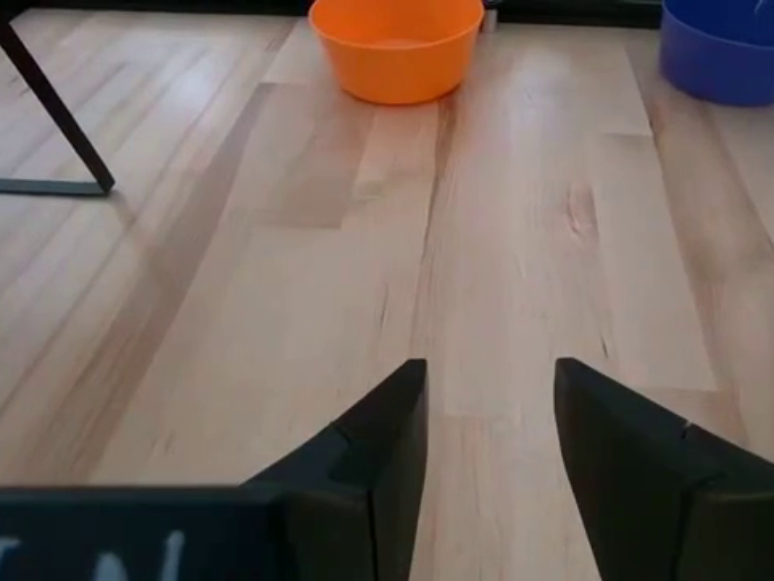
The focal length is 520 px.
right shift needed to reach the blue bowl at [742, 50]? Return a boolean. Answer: true
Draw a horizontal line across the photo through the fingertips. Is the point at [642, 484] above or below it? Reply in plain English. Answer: The point at [642, 484] appears below the fingertips in the photo.
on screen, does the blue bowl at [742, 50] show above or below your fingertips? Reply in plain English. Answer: In the image, the blue bowl at [742, 50] is above the fingertips.
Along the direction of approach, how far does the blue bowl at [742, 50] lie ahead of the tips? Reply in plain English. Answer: Approximately 26.7 centimetres.
